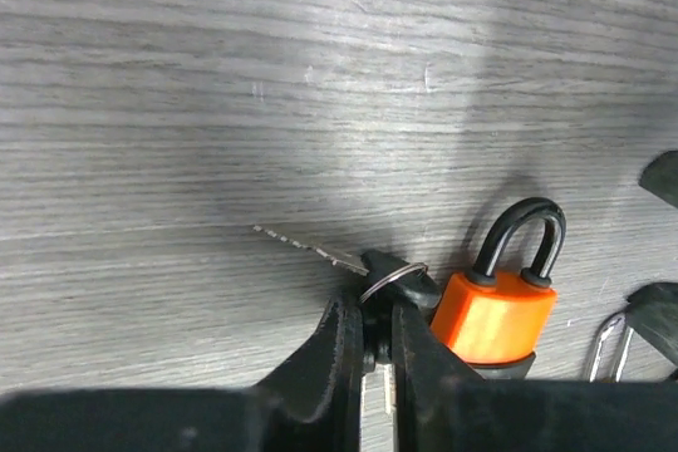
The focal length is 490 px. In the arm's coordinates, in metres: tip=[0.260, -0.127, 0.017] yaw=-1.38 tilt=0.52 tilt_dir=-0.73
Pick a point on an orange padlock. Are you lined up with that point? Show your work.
Orange padlock: at (491, 317)
Where the gripper would land: (376, 305)
Gap right in the picture ≈ 0.033 m
Gap up in the picture ≈ -0.006 m
Picture right, in the arm's axes = (cos(yaw), sin(yaw)) = (cos(-1.38), sin(-1.38)) = (0.190, -0.982)
Picture up, in the arm's axes = (-sin(yaw), cos(yaw)) = (0.982, 0.190)
Move = gap right × picture right + gap up × picture up = 0.033 × (0.190, -0.982) + (-0.006) × (0.982, 0.190) = (0.000, -0.034) m
New position = tip + move = (0.260, -0.127) + (0.000, -0.034) = (0.260, -0.161) m
Distance to move = √(0.000² + (-0.034)²) = 0.034 m
Lined up (within 0.02 m)? 0.034 ≥ 0.02, so no
